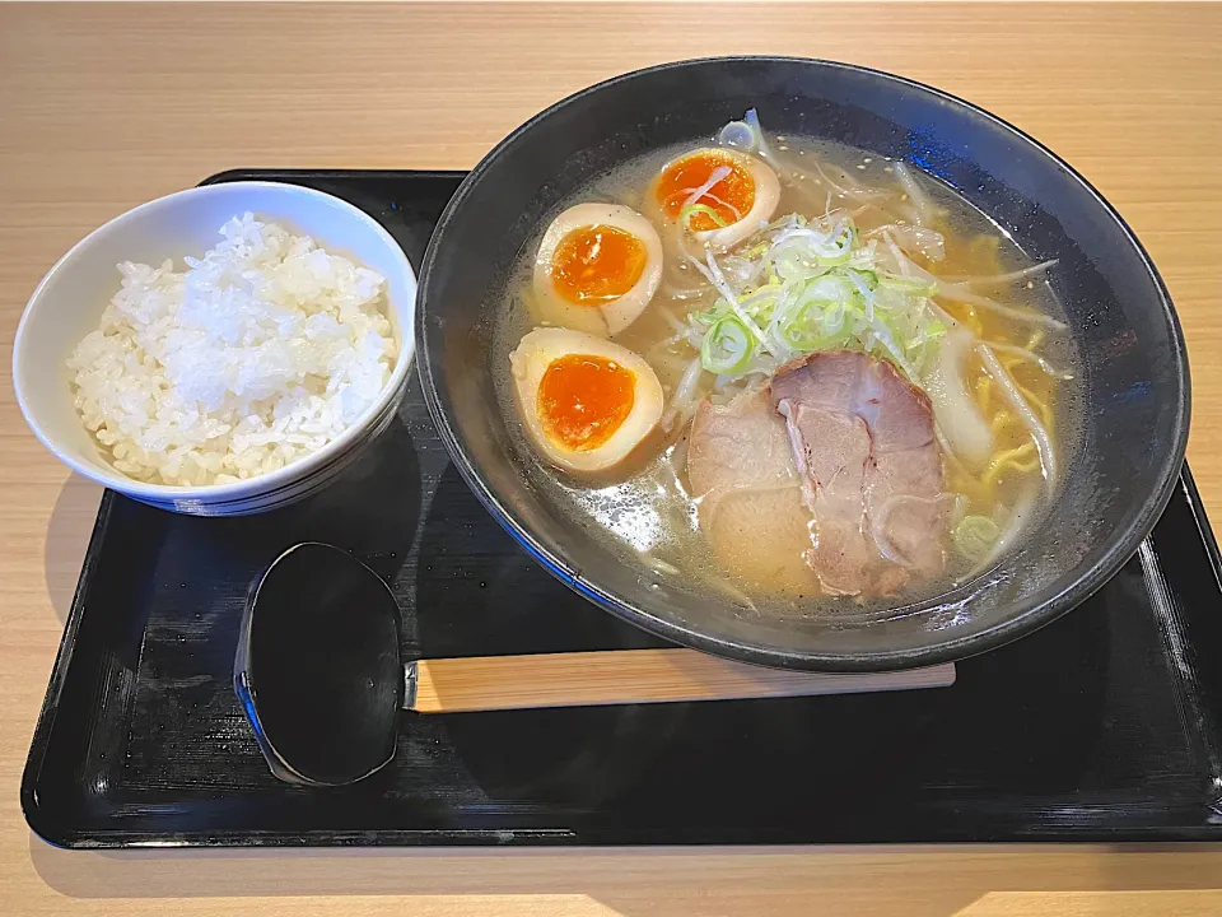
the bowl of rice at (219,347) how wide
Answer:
That'd be about 5 inches.
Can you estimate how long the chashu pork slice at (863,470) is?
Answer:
3 inches end to end.
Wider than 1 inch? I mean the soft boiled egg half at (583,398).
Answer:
yes
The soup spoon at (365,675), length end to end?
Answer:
Estimated 8 inches.
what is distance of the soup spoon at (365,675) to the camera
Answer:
Its depth is about 13 inches.
